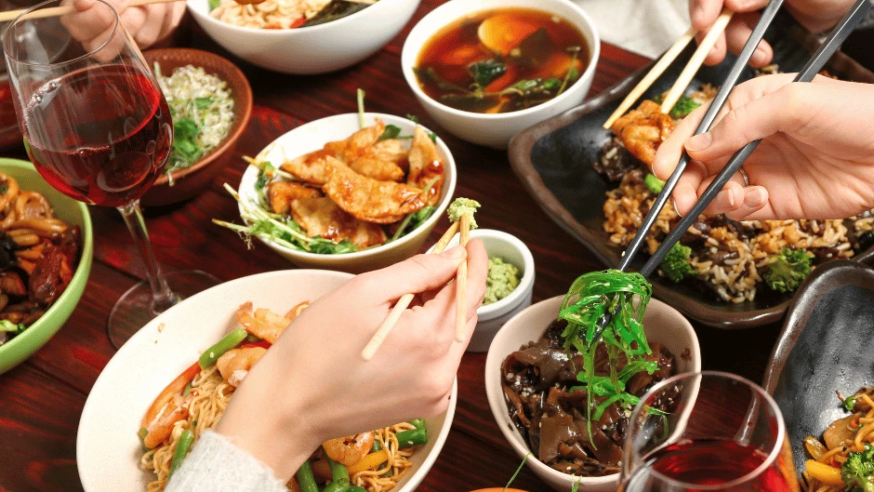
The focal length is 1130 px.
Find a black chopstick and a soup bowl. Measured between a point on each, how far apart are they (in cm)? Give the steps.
Black chopstick: pixel (709, 117), depth: about 66.0 cm
Soup bowl: pixel (534, 330), depth: about 63.7 cm
Difference in the image plane: about 16.0 cm
Depth difference = 66.0 - 63.7 = 2.3 cm
Straight-line distance = sqrt(difference in the image plane^2 + depth difference^2) = sqrt(16.0^2 + 2.3^2) = 16.2 cm
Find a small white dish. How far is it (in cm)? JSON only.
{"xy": [315, 142], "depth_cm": 77.5}
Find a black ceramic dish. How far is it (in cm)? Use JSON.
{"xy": [585, 190], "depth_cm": 77.0}
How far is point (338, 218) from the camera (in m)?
0.724
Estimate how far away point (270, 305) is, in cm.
66.0
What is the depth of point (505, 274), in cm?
67.9
